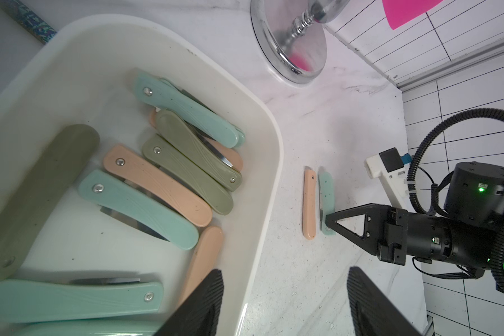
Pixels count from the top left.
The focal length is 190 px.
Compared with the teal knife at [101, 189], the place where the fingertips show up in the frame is lower.
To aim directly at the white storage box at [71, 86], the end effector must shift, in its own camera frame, up.
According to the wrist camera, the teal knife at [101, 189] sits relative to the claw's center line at 1.0 centimeters up.
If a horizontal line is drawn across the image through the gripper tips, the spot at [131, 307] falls below it.
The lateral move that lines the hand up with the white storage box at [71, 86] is 13.2 centimeters to the left.
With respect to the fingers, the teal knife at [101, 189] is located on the left.
